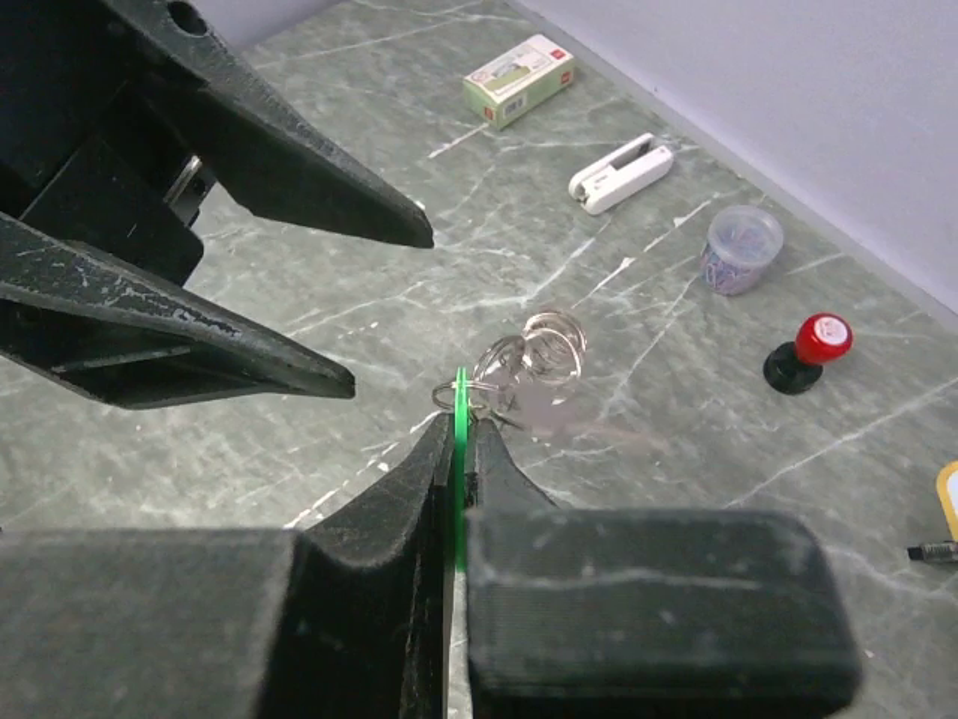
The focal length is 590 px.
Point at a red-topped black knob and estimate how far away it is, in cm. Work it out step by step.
Position in the image: (794, 367)
Edges: (772, 386), (843, 320)
Apparent size = sqrt((843 - 772)**2 + (386 - 320)**2) = 97 px
True size ~ 7.9 cm
Distance from the camera = focal length * true size / apparent size = 590 * 7.9 / 97 = 48.1 cm
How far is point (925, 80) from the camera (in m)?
0.439
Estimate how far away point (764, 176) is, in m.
0.593
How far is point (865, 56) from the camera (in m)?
0.462
